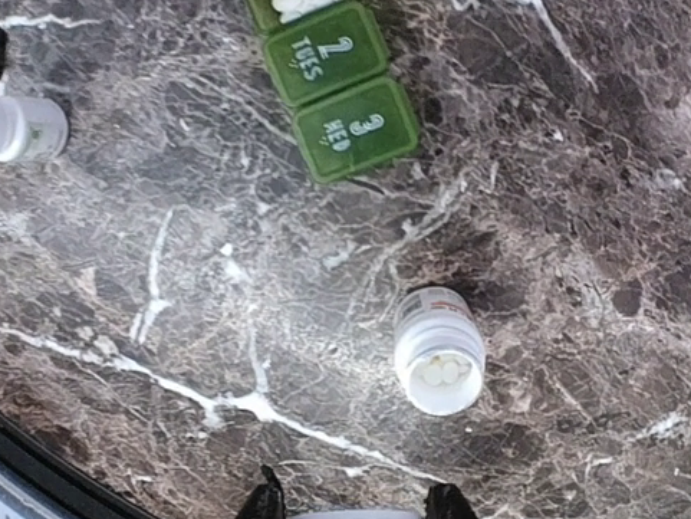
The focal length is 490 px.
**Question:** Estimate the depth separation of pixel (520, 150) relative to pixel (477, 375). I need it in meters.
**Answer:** Estimated 0.036 metres.

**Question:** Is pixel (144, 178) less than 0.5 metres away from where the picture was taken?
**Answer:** yes

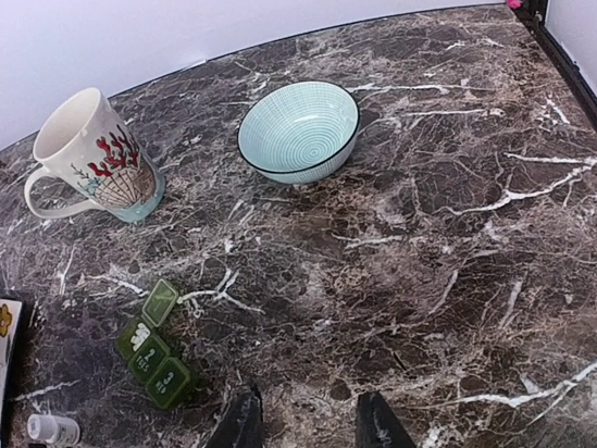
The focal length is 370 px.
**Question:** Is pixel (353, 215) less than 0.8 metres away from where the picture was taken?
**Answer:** yes

